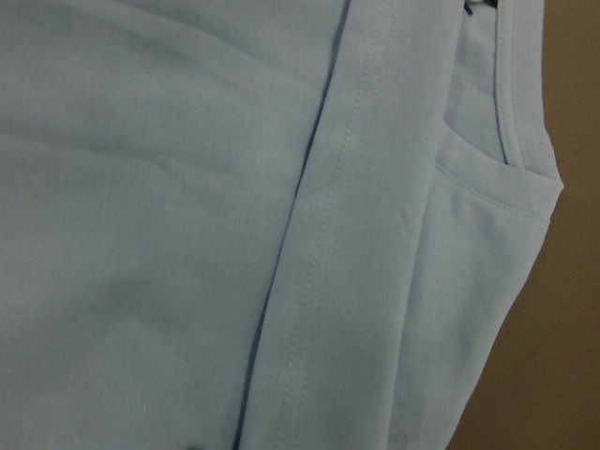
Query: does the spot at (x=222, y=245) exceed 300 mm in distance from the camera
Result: nope
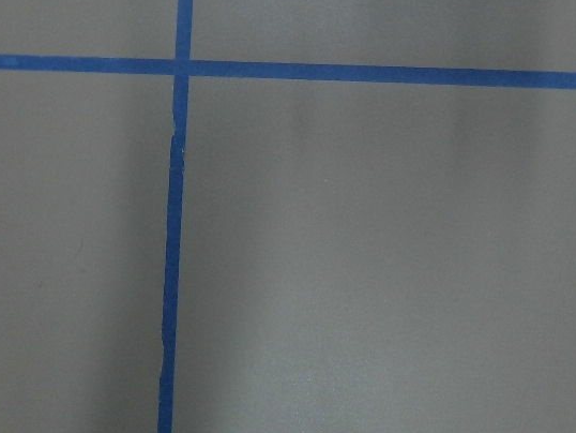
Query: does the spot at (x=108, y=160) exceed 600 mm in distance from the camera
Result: nope
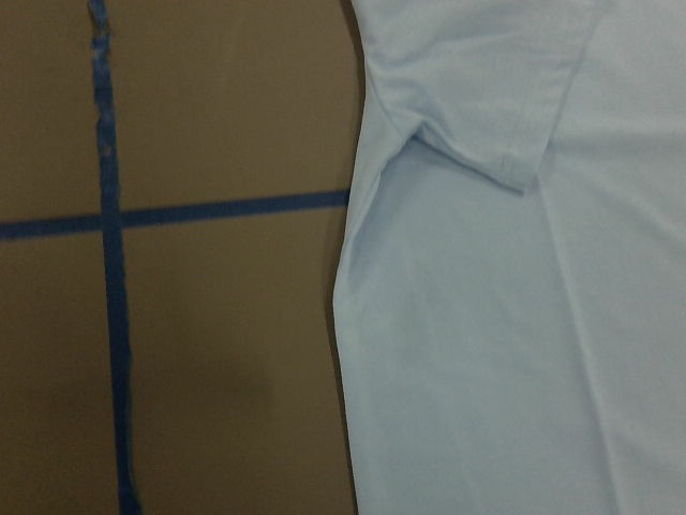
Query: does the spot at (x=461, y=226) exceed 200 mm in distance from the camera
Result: yep
